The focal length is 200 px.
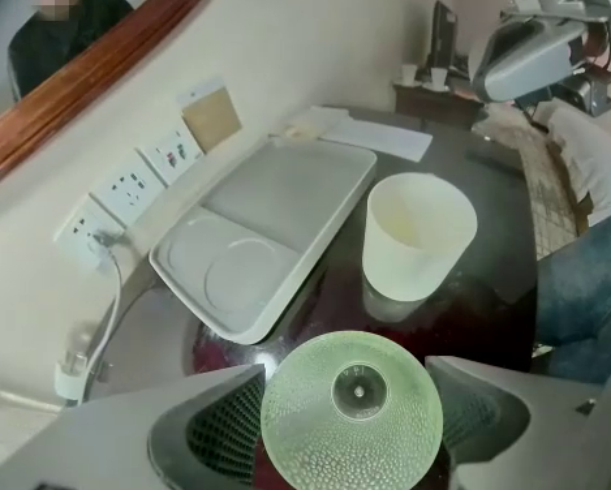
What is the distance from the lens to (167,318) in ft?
0.753

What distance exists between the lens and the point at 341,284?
20.0 centimetres

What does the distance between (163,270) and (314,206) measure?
0.715 ft

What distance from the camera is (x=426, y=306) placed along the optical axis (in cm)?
16.3

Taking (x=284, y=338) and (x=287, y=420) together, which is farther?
(x=284, y=338)

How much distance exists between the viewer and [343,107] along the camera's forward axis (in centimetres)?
50.3

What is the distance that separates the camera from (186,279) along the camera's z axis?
0.229 meters

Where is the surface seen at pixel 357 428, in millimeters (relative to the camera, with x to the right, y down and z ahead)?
(18, 74, 58)

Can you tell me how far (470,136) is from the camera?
1.074 feet

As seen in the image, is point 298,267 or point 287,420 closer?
point 287,420

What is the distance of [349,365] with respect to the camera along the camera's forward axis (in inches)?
2.83

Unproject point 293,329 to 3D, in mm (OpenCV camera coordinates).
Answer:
(-13, 83, 185)

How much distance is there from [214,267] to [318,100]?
56.9 cm

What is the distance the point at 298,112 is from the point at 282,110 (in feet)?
0.208

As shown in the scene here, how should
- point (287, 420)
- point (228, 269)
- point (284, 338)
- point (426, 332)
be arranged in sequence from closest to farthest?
1. point (287, 420)
2. point (426, 332)
3. point (284, 338)
4. point (228, 269)

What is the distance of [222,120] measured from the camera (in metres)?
0.361

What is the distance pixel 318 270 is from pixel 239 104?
0.390 metres

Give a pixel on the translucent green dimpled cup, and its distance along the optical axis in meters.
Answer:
(349, 418), 0.062 meters
